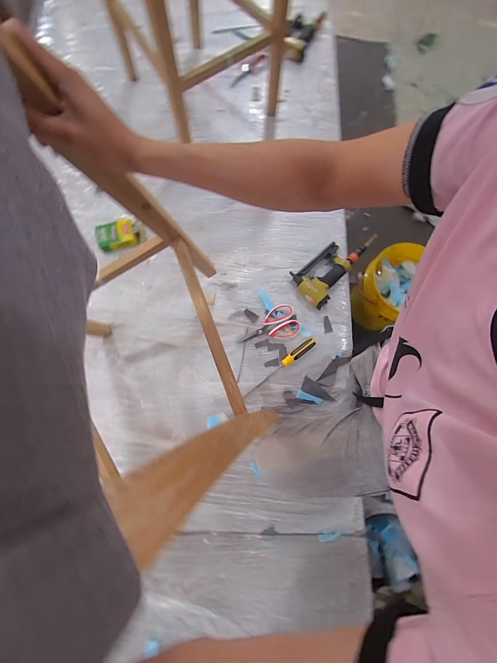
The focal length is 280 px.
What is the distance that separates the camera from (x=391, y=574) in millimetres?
976

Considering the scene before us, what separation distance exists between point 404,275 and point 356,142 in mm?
1143

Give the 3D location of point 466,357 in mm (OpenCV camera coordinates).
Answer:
(167, 20, 216)

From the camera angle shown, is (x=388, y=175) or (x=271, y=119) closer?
(x=388, y=175)

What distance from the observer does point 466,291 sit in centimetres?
22.4

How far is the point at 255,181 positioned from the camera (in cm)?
34.6

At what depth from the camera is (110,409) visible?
2.476 feet

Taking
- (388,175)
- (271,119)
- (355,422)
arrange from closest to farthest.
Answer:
1. (388,175)
2. (355,422)
3. (271,119)

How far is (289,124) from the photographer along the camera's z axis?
1.018 m

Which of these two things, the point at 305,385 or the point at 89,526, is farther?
the point at 305,385

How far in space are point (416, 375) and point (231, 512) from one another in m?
0.633

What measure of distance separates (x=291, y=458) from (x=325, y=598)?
14.63 inches

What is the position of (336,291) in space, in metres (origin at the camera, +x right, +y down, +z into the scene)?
(0.275, -0.123, 0.875)

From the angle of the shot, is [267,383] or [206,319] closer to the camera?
[206,319]

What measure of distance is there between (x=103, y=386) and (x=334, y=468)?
0.619m

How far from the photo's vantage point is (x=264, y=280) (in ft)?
2.859

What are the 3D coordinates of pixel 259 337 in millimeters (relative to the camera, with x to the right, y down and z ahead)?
(32, 18, 828)

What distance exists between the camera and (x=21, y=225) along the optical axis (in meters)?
0.128

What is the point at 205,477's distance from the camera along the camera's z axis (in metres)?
0.244

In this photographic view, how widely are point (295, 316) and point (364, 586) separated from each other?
69.8cm

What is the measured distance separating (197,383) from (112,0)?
111.3cm

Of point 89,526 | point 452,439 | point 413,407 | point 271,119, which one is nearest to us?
point 89,526

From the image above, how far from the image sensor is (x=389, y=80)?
1829 millimetres
